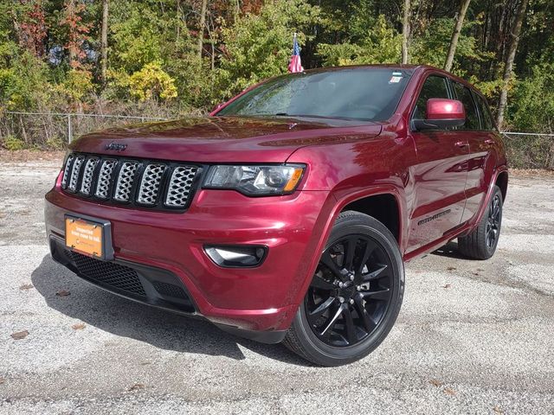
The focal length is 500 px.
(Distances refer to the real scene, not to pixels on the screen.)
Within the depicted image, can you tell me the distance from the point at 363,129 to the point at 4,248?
150 inches

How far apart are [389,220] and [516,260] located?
2.74m

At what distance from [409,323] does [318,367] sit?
0.94m

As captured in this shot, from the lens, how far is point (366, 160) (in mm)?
2680

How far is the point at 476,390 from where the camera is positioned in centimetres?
252

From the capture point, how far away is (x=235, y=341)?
2982 millimetres

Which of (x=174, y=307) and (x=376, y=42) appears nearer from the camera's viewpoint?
(x=174, y=307)

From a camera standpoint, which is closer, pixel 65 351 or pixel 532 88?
pixel 65 351

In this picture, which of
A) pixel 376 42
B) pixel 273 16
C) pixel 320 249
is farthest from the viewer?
pixel 376 42

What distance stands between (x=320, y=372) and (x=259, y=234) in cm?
95

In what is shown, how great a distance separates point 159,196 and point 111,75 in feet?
66.5

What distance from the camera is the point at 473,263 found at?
4969mm

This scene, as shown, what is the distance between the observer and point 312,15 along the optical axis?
22.4m

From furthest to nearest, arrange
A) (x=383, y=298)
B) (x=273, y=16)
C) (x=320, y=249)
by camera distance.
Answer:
(x=273, y=16) → (x=383, y=298) → (x=320, y=249)

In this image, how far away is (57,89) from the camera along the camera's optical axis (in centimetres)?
1686

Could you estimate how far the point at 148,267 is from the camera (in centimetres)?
239

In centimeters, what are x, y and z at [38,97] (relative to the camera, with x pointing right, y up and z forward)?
(-753, 349, 1569)

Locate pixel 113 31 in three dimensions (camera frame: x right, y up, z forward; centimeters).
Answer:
(-746, 806, 2272)

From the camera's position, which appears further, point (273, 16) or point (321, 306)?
point (273, 16)

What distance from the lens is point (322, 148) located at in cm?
246

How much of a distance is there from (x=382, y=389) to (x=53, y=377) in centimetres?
166

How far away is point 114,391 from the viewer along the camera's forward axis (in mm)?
2400

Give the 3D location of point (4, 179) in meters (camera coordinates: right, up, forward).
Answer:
(-5.43, 0.56, 9.90)
